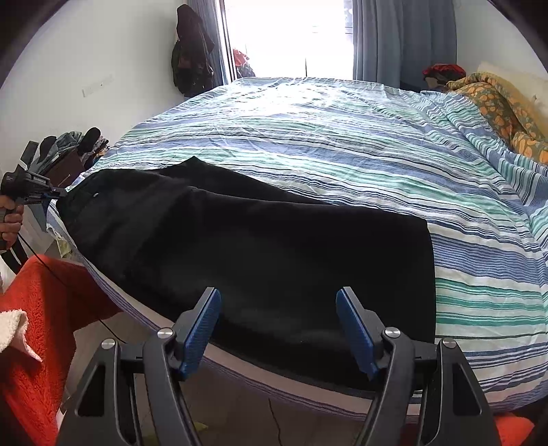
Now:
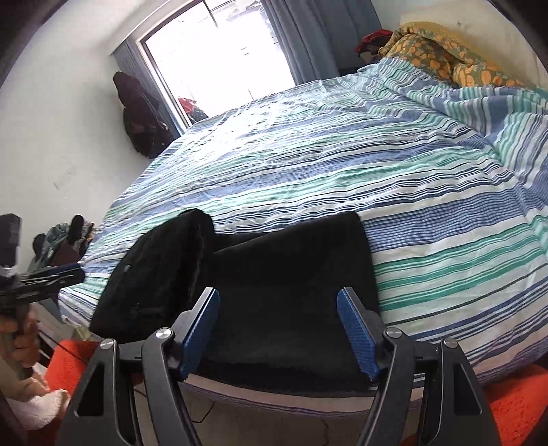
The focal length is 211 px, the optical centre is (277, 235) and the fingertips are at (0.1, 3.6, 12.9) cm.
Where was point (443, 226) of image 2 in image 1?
[485, 266]
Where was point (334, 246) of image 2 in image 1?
[398, 245]
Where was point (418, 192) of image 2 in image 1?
[470, 227]
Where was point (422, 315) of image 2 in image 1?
[462, 336]
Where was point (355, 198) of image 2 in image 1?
[417, 207]
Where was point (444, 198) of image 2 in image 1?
[488, 242]
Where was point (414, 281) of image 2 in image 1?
[461, 304]
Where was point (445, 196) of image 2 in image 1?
[489, 240]
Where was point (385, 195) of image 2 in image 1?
[445, 217]
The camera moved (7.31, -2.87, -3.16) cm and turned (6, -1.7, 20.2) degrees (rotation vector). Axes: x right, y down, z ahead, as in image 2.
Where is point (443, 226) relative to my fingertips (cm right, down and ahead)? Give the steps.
Same point in image 1: (485, 266)
Lens distortion: too large to triangulate
Depth by eye ≈ 18.4 cm
Right of the camera ≈ 18.8 cm
Down from the camera ≈ -1.1 cm
Offset = (right, down, depth) - fingertips = (18.8, -1.1, 18.4) - (0.1, 3.6, 12.9) = (18.7, -4.7, 5.5) cm
Between the fingers? no
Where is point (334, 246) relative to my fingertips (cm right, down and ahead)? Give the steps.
Same point in image 1: (398, 245)
Lens distortion: too large to triangulate
Depth by eye ≈ 20.5 cm
Right of the camera ≈ 5.7 cm
Down from the camera ≈ 1.1 cm
Offset = (right, down, depth) - fingertips = (5.7, 1.1, 20.5) - (0.1, 3.6, 12.9) = (5.6, -2.5, 7.6) cm
Between the fingers? no
